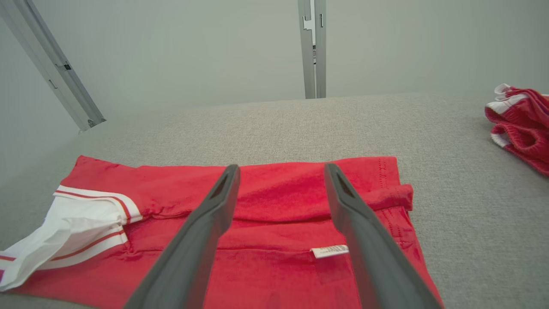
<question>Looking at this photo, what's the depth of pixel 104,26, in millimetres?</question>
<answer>749</answer>
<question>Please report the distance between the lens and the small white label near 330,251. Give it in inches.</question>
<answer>5.9</answer>
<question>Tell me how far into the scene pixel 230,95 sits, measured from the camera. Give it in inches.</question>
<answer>32.5</answer>
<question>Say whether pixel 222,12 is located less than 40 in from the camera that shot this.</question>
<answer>yes</answer>
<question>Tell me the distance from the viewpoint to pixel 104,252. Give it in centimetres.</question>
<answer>20.7</answer>
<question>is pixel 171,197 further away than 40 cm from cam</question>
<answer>no</answer>
